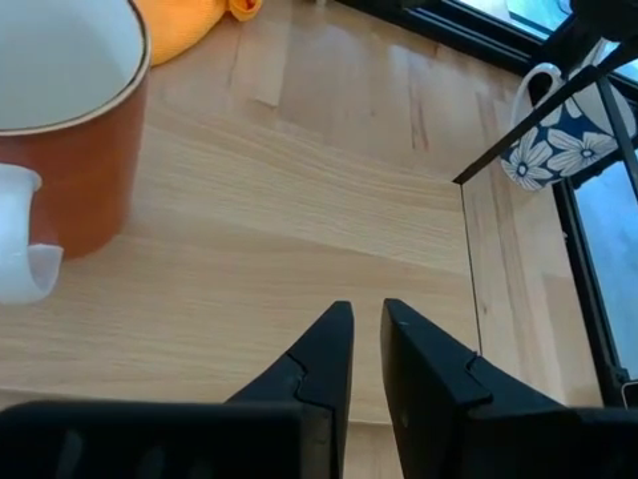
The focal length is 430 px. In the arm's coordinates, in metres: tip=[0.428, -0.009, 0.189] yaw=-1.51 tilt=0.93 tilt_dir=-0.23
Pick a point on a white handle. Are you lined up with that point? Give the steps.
White handle: pixel (15, 266)
Going straight down, the gripper lands at: (248, 412)
Offset right in the image ≈ -0.097 m
Offset up in the image ≈ 0.023 m
Image right, in the arm's axes = (cos(yaw), sin(yaw)) = (cos(-1.51), sin(-1.51)) = (0.061, -0.998)
Image up, in the arm's axes = (-sin(yaw), cos(yaw)) = (0.998, 0.061)
Move = offset right × image right + offset up × image up = -0.097 × (0.061, -0.998) + 0.023 × (0.998, 0.061) = (0.017, 0.098) m
Goal = tip + move = (0.428, -0.009) + (0.017, 0.098) = (0.445, 0.089) m
Distance to move = √(0.017² + 0.098²) = 0.099 m
Lined up (within 0.02 m)? 0.099 ≥ 0.02, so no
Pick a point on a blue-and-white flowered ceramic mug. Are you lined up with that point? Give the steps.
Blue-and-white flowered ceramic mug: pixel (570, 140)
Going straight down, the gripper lands at: (248, 412)
Offset right in the image ≈ 0.277 m
Offset up in the image ≈ 0.253 m
Image right, in the arm's axes = (cos(yaw), sin(yaw)) = (cos(-1.51), sin(-1.51)) = (0.061, -0.998)
Image up, in the arm's axes = (-sin(yaw), cos(yaw)) = (0.998, 0.061)
Move = offset right × image right + offset up × image up = 0.277 × (0.061, -0.998) + 0.253 × (0.998, 0.061) = (0.269, -0.261) m
Goal = tip + move = (0.428, -0.009) + (0.269, -0.261) = (0.697, -0.270) m
Distance to move = √(0.269² + (-0.261)²) = 0.375 m
Lined up (within 0.02 m)? 0.375 ≥ 0.02, so no
